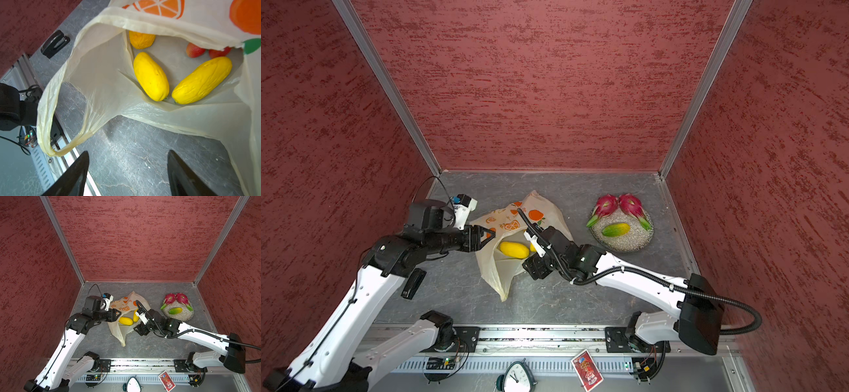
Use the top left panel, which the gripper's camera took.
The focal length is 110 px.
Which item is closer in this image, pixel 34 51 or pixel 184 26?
pixel 184 26

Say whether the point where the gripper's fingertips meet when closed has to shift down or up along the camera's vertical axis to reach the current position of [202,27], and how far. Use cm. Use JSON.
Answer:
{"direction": "up", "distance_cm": 11.4}

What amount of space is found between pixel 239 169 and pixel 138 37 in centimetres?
31.0

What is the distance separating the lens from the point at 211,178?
8.14 inches

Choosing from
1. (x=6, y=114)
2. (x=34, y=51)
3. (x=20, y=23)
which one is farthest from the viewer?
(x=34, y=51)

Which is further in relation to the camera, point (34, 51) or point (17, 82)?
point (34, 51)

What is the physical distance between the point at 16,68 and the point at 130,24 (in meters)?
0.585

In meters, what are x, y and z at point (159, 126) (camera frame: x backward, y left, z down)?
(-0.219, -0.057, 0.053)

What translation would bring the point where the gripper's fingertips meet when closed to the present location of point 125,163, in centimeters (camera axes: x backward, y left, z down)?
(-15.2, 0.8, 8.7)

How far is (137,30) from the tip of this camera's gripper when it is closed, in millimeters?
116

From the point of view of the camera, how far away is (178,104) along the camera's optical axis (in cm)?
23.3

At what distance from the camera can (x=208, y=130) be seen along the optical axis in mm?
206

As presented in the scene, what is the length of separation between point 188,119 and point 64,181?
199 mm

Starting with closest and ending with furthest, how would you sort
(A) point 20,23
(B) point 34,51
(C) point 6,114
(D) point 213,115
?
1. (D) point 213,115
2. (C) point 6,114
3. (A) point 20,23
4. (B) point 34,51

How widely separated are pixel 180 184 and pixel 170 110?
0.142 m

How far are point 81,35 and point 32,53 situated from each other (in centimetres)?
52.0

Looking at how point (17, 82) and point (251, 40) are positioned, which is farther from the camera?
point (17, 82)

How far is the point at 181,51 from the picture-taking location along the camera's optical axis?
0.275m

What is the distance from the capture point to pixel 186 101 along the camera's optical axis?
0.219m

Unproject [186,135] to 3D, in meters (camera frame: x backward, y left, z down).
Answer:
(-0.233, -0.115, 0.073)

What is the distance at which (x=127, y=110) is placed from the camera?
23.6 cm

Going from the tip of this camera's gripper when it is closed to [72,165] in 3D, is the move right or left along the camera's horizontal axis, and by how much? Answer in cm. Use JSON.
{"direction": "left", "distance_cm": 3.7}

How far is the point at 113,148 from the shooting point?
0.862 feet

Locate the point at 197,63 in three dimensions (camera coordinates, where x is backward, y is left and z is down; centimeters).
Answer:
(-26.1, -15.5, -7.4)

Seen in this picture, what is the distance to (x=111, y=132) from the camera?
0.898 feet

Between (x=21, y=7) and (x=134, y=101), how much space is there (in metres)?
0.521

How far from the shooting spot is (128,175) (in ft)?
0.792
